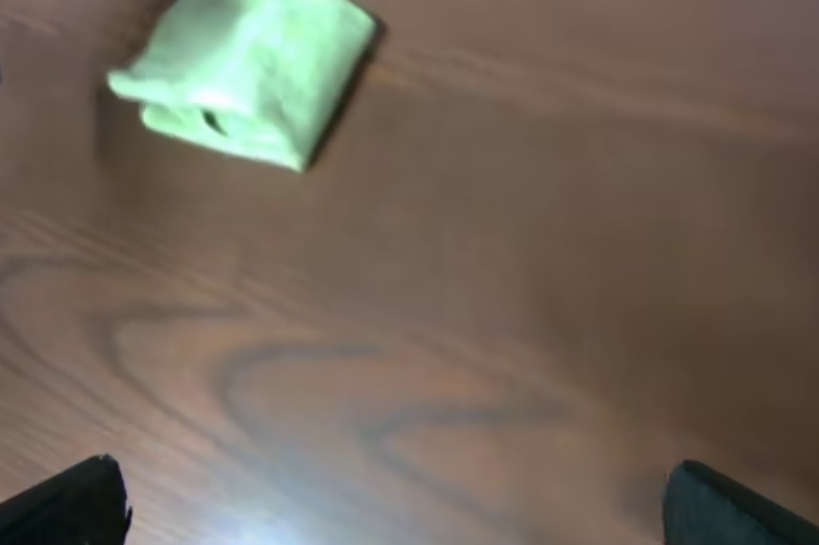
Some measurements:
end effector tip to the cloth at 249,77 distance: 309 mm
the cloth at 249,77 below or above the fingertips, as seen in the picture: above
